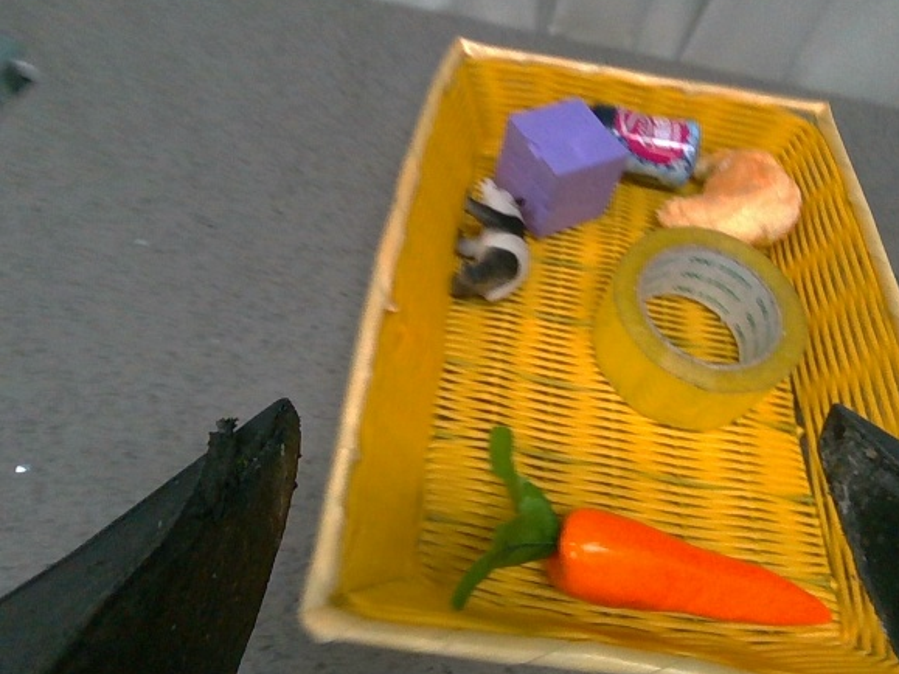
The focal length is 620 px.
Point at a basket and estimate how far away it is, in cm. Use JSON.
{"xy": [446, 368], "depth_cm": 35.1}
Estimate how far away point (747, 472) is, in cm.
34.3
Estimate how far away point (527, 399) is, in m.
0.350
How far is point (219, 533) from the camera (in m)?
0.076
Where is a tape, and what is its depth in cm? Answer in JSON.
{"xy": [680, 389], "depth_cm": 31.6}
